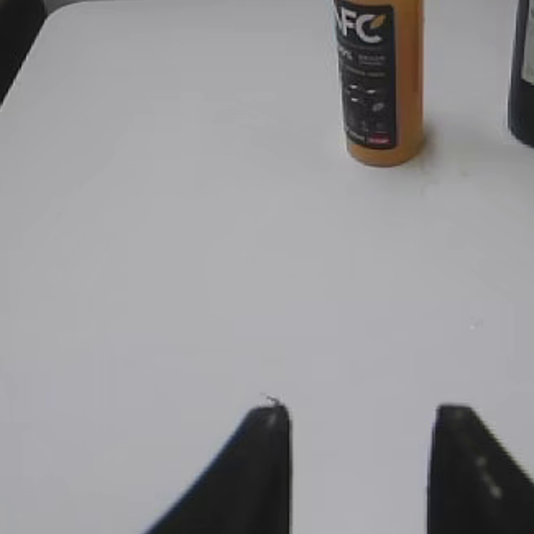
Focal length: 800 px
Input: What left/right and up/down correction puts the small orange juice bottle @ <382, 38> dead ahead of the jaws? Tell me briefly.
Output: Adjust 17 mm right and 27 mm up.
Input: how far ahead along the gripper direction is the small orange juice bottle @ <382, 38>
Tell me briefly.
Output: About 370 mm.
